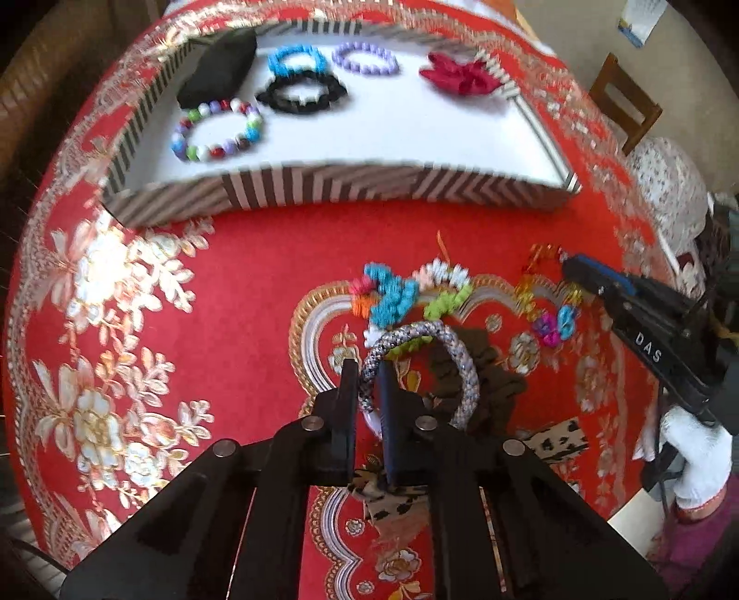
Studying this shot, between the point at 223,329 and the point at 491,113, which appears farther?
the point at 491,113

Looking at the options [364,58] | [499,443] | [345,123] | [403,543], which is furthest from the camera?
[364,58]

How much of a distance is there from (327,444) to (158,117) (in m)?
0.243

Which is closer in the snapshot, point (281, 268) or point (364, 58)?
point (281, 268)

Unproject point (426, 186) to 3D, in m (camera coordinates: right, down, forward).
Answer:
(0.034, -0.066, 0.151)

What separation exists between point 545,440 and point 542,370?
51 mm

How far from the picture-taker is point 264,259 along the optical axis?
14.4 centimetres

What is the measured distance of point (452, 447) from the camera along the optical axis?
0.224ft

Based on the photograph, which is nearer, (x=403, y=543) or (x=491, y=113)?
(x=403, y=543)

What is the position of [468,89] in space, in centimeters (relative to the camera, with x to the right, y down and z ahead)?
(9.4, -19.5, 19.4)

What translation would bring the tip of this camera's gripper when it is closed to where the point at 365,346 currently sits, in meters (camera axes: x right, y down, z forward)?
(0.000, -0.013, 0.012)

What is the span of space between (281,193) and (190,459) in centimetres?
14.8

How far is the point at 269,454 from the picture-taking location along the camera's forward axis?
0.064 meters

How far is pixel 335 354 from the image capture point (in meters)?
0.139

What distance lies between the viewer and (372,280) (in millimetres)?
144

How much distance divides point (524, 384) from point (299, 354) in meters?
0.116

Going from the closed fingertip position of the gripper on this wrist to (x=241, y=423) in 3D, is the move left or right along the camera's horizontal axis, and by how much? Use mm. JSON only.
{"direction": "left", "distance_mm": 61}

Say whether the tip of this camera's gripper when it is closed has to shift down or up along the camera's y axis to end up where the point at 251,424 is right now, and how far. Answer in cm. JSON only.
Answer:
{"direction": "down", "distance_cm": 2.5}

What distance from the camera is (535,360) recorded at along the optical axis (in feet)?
0.525

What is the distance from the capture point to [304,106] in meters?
0.167

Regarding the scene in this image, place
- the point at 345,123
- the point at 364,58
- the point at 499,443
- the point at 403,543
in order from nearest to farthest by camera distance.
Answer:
the point at 499,443, the point at 403,543, the point at 345,123, the point at 364,58

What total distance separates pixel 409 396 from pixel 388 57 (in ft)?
1.005

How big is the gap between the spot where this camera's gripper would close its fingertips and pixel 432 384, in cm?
3.8

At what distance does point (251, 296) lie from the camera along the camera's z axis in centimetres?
13.8

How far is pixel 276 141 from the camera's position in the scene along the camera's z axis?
0.534 feet

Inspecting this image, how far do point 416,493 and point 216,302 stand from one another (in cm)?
13.4

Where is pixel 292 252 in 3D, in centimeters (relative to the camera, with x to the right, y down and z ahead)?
(-3.9, -2.7, 14.8)
